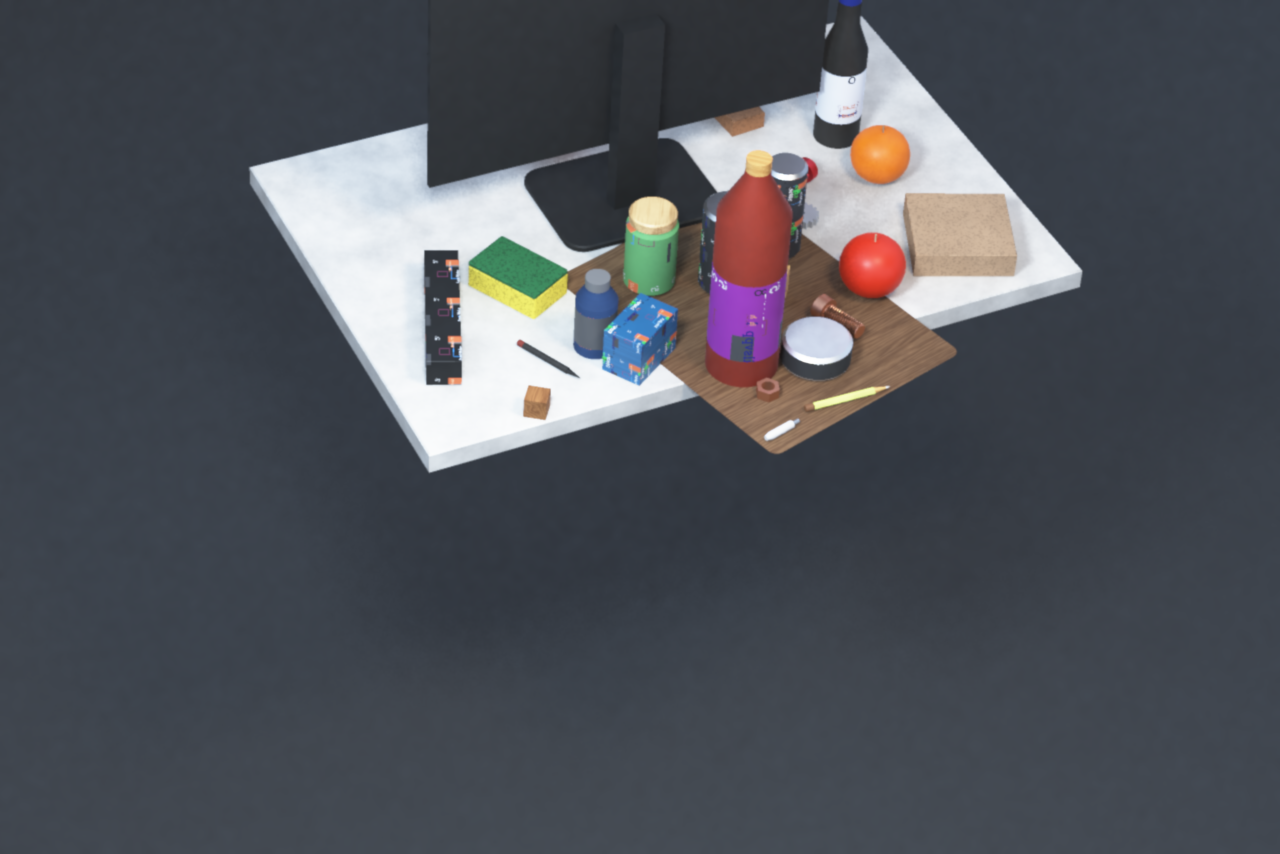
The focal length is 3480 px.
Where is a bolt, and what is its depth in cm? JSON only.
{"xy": [835, 314], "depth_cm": 421.6}
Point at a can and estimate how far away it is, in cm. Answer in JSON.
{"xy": [816, 348], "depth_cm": 415.0}
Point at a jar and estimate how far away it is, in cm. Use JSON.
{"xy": [651, 246], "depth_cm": 420.1}
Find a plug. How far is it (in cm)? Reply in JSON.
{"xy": [781, 429], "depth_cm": 407.9}
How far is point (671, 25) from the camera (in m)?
4.246
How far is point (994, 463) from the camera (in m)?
5.088
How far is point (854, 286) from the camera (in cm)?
424.6
